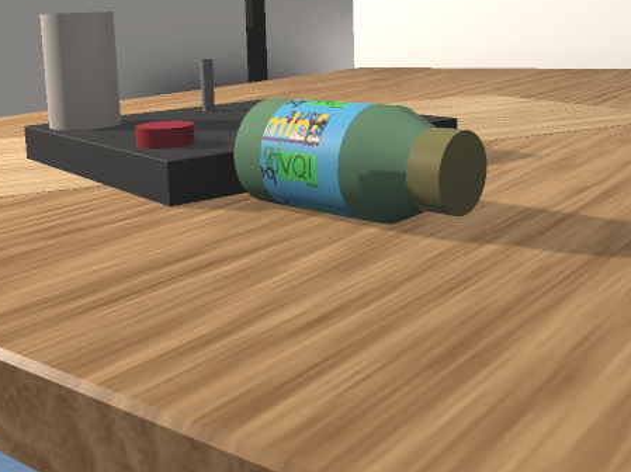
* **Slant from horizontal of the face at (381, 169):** 84°
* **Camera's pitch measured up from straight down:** 75°
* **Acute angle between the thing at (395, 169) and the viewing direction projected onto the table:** 48°
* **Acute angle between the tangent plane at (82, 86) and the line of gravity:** 0°
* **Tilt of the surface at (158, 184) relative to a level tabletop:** 90°
